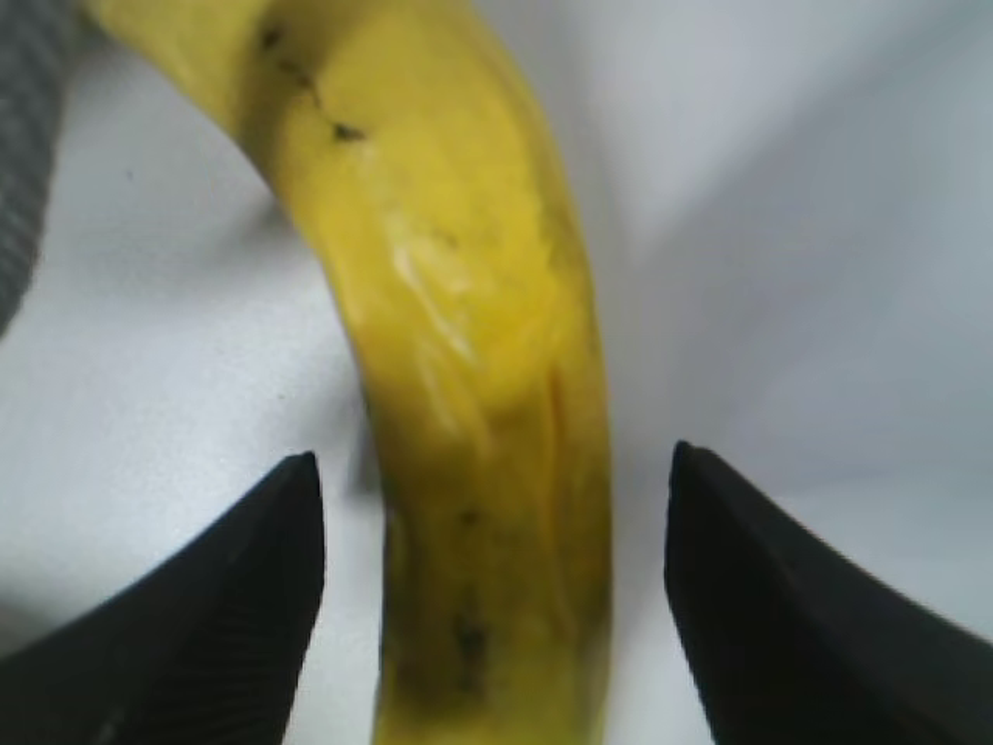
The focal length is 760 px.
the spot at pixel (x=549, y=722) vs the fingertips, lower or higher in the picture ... Lower
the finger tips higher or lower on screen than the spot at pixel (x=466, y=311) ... Lower
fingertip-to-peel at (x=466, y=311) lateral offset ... Left by 3 mm
